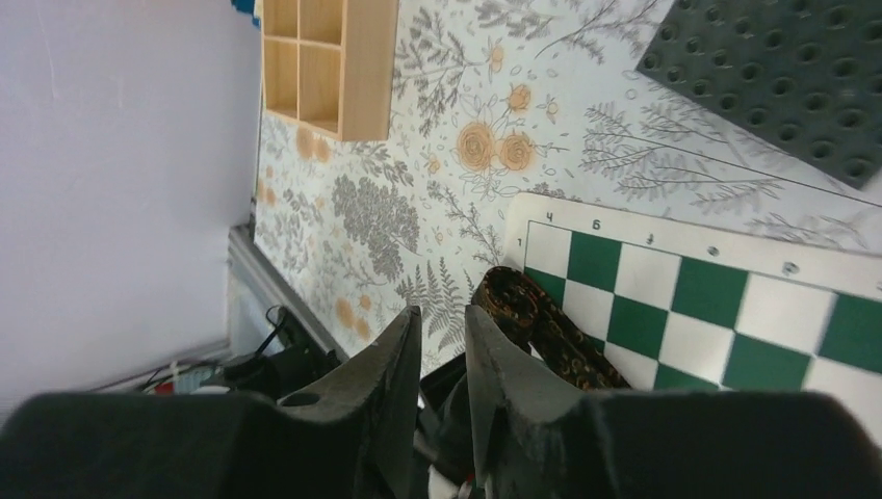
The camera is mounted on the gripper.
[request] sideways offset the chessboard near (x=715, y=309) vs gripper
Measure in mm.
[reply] 161 mm right
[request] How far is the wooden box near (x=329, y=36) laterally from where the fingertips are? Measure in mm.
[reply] 109 mm left
